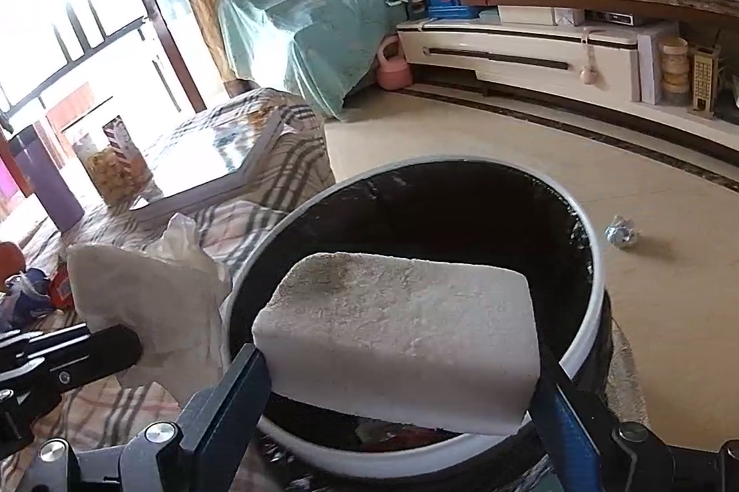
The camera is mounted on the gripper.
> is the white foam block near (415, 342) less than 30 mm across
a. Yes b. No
b
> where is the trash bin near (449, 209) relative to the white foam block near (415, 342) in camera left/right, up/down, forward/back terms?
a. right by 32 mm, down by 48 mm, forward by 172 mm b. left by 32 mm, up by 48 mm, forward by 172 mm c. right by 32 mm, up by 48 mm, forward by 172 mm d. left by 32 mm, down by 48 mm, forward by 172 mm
c
